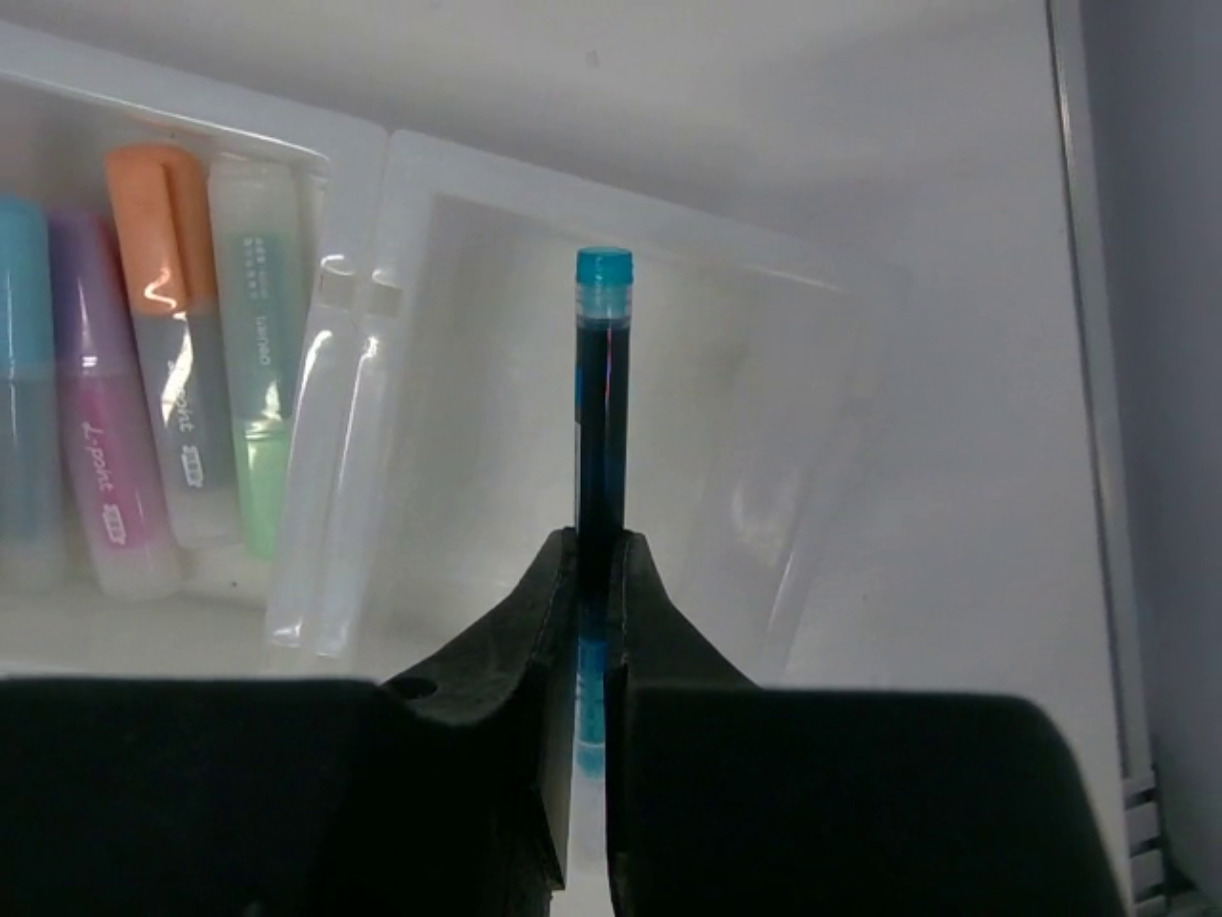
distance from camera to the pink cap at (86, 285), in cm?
About 20.7 cm.
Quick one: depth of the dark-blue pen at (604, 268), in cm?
Somewhere near 12.3 cm.
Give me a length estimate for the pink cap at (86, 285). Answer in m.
0.043 m.
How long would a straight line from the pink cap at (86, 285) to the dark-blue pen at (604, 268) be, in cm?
Somewhere around 17.0 cm.
